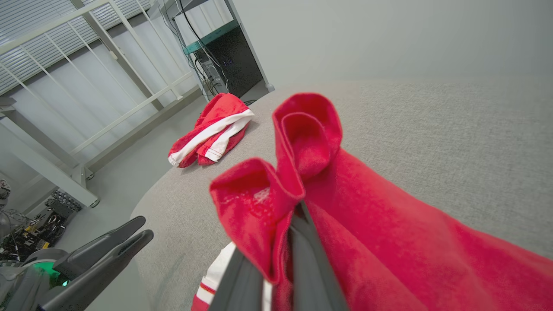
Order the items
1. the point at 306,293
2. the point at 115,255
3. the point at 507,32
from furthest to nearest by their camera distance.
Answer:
the point at 507,32, the point at 115,255, the point at 306,293

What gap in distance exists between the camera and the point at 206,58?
4.748ft

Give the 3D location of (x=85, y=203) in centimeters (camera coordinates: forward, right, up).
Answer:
(144.3, -132.0, -21.7)

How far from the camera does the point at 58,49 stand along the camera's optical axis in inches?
56.64

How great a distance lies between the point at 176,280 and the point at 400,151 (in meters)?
0.275

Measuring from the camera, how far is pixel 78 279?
0.147 m

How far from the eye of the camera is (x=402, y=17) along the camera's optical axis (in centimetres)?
49.1

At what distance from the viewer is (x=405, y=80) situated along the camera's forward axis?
33.0cm

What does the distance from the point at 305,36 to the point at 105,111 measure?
1.959m

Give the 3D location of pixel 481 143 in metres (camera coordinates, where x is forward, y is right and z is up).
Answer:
(0.183, 0.182, 0.025)

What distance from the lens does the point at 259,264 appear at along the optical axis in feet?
0.210

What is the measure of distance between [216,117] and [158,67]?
2050 mm

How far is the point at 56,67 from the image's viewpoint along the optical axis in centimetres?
151.4

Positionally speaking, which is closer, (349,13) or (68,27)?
(349,13)

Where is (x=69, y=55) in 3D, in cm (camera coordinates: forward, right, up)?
(154.5, -157.1, 88.6)

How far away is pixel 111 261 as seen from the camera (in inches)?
6.27

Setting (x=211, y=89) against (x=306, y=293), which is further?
(x=211, y=89)

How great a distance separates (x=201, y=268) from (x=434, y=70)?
25.95 inches

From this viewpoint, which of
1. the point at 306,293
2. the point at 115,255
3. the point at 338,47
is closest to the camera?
the point at 306,293

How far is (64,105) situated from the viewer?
163.9 cm

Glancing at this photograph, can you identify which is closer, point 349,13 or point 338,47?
point 349,13

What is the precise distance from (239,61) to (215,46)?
0.284 metres

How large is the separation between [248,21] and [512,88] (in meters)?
0.856
